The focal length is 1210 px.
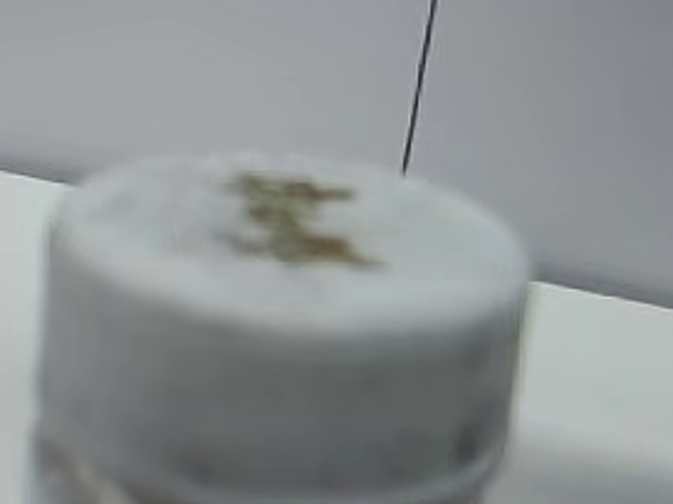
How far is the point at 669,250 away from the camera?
2.121 ft

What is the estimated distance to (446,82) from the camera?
2.111ft

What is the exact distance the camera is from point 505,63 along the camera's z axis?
24.98 inches

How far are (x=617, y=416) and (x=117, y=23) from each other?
334 millimetres

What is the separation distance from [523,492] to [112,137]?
337 mm

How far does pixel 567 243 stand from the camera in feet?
2.15

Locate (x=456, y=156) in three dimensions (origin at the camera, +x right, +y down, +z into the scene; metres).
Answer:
(0.061, -0.049, 0.654)

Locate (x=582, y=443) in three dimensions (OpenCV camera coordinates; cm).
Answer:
(9.7, 7.7, 49.7)

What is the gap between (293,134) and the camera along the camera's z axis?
26.19 inches

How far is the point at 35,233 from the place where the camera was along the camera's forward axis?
60.9 centimetres

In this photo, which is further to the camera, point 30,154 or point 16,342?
point 30,154

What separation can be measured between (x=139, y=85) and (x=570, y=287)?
25.5cm

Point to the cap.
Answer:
[283,344]

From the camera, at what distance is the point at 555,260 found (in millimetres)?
660

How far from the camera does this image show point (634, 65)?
623 mm

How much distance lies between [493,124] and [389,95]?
2.16 inches
